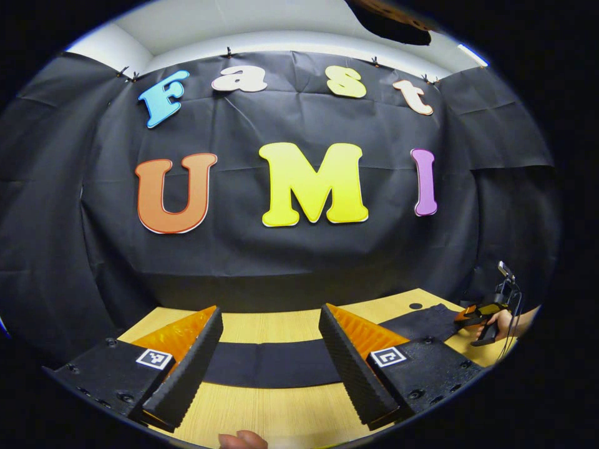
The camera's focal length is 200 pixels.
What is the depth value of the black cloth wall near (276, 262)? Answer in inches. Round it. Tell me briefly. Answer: Depth: 23 in.
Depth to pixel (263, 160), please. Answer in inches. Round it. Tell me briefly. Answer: Looks like 23 in.
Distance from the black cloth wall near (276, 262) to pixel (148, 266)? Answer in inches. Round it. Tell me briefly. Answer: It's about 17 in.
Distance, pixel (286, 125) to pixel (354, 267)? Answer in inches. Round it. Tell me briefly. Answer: Approximately 23 in.
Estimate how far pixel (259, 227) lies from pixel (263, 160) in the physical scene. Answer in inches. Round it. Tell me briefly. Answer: That's roughly 9 in.
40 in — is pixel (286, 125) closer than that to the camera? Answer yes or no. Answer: yes
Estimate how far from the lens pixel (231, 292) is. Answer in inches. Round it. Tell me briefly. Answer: That's 23 in.
